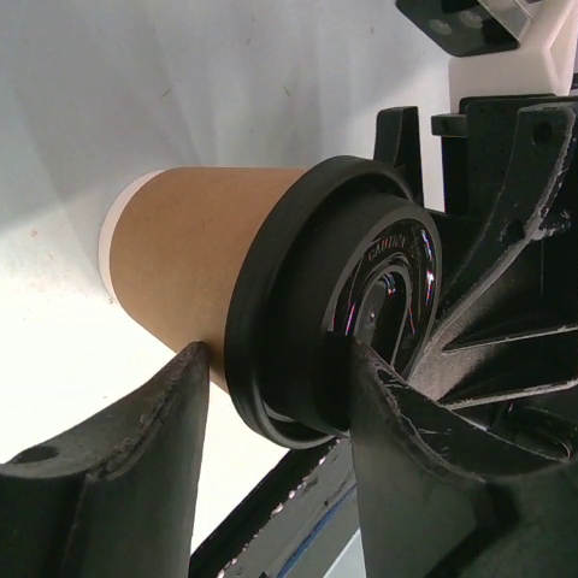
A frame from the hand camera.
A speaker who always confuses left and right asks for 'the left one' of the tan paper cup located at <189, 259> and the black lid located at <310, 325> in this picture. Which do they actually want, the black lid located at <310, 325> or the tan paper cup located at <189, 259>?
the black lid
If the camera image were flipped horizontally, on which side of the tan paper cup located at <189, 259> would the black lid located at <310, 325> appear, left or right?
left
